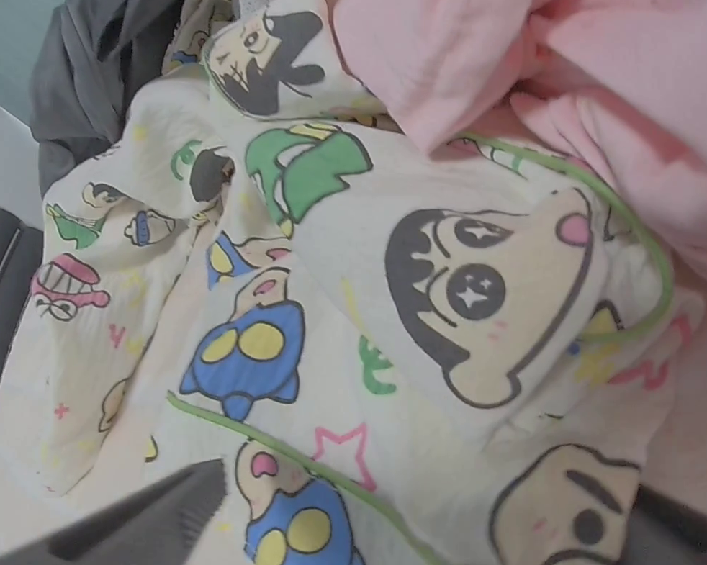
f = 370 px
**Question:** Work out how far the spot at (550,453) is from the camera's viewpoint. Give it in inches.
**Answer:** 2.8 inches

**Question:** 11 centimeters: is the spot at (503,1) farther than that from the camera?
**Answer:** No

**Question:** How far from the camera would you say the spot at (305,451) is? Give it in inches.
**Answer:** 4.1 inches

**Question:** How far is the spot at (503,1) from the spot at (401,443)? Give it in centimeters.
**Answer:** 10.4 centimeters

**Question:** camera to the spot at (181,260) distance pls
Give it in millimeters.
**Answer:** 205 millimeters

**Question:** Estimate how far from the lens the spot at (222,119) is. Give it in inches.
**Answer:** 5.4 inches

